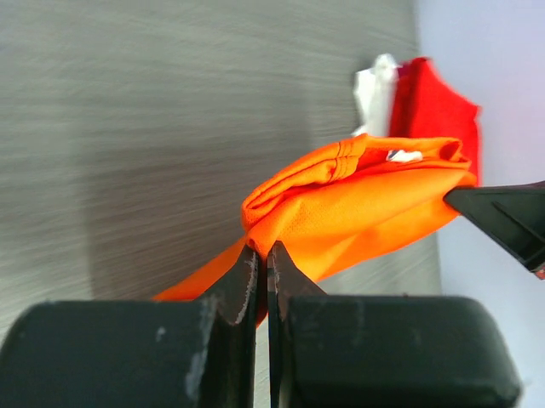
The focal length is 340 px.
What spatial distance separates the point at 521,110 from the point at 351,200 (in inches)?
24.12

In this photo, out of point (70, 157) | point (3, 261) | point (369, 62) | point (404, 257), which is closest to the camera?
point (3, 261)

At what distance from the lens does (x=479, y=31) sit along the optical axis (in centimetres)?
62.6

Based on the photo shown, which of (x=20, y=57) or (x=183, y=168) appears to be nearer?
(x=20, y=57)

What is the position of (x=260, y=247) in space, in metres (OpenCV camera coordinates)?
(-0.005, 0.016, 0.129)

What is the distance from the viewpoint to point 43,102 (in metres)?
0.23

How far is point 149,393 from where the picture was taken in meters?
0.03

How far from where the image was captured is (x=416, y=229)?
277 mm

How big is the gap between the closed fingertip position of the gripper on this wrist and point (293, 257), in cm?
1.9

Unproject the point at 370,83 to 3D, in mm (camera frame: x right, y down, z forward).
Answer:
(143, -179, 487)

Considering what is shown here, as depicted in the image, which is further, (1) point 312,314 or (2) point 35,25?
(2) point 35,25

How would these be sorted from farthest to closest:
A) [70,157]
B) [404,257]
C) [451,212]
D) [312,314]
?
[404,257] > [451,212] > [70,157] > [312,314]

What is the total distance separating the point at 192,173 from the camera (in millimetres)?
304

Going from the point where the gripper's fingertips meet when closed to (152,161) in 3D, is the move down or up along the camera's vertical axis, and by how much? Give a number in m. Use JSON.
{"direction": "up", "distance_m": 0.055}

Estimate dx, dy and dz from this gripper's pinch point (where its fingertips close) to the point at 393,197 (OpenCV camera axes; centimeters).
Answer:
(7.7, -2.3, 5.3)

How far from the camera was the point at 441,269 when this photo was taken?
2.421 ft

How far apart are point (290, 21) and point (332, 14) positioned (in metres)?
0.10

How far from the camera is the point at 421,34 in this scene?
2.290 feet

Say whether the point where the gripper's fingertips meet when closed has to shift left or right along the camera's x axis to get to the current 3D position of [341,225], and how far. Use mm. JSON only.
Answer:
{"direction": "right", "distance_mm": 39}

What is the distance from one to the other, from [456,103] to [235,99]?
1.275 feet

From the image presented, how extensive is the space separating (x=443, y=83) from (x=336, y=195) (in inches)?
16.98

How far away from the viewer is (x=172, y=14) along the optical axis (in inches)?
11.57

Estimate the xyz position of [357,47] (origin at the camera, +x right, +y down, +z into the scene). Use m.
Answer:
(0.126, -0.238, 0.498)

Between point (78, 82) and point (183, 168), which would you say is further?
point (183, 168)

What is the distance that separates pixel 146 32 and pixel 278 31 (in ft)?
0.54

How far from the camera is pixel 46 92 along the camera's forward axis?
228mm

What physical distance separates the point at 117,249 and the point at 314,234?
17.0 centimetres
